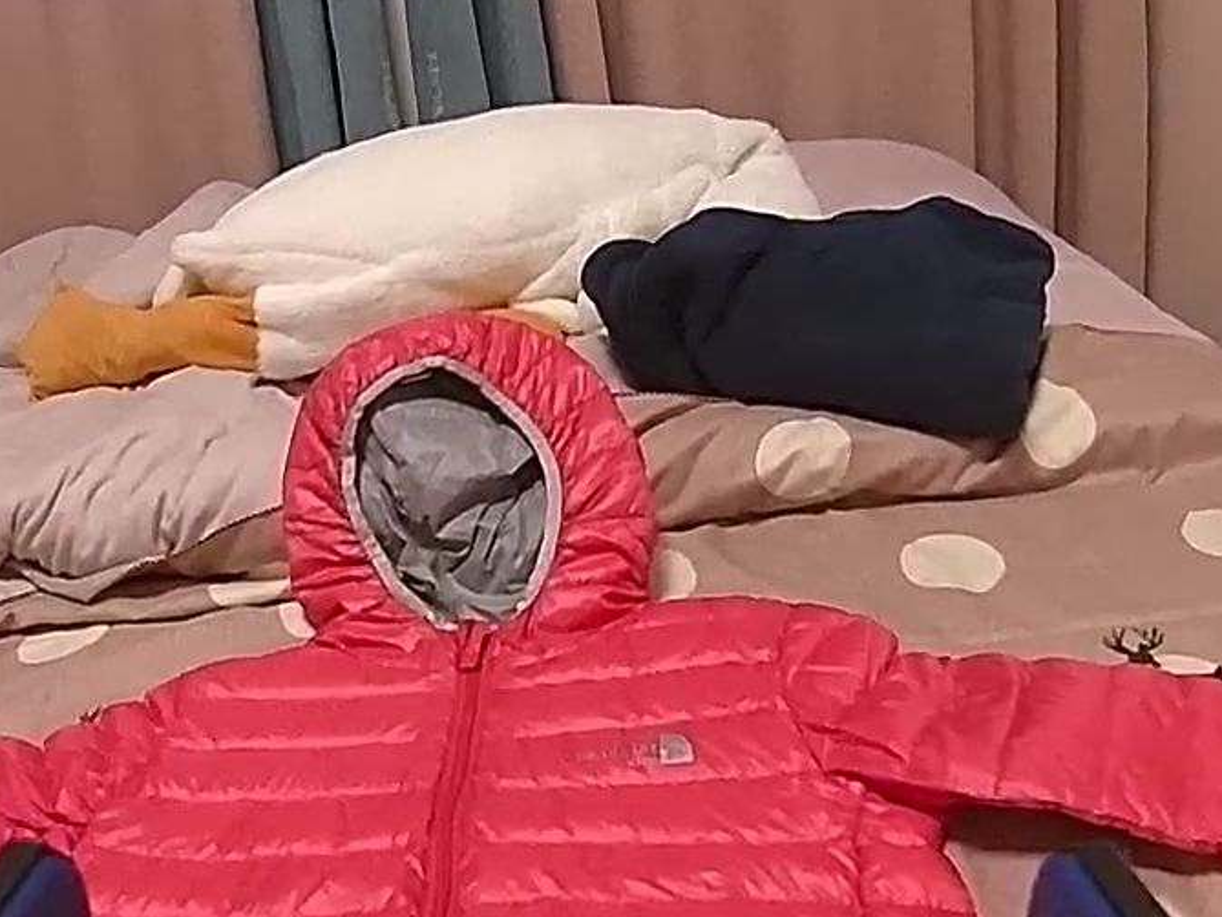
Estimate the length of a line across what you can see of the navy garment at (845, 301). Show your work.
True size ≈ 31.8 cm
Edge pixels: (589, 261), (1043, 332)
Size in pixels = sqrt((1043 - 589)^2 + (332 - 261)^2) = 460 px
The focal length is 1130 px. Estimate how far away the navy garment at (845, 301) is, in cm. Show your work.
Distance from the camera = focal length * true size / size in pixels = 1130 * 31.8 / 460 = 78.1 cm
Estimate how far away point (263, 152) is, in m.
1.395
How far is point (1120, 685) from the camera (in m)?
0.493
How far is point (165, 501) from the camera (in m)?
0.723
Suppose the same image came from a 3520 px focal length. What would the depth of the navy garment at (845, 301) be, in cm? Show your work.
Distance from the camera = focal length * true size / size in pixels = 3520 * 31.8 / 460 = 243.3 cm
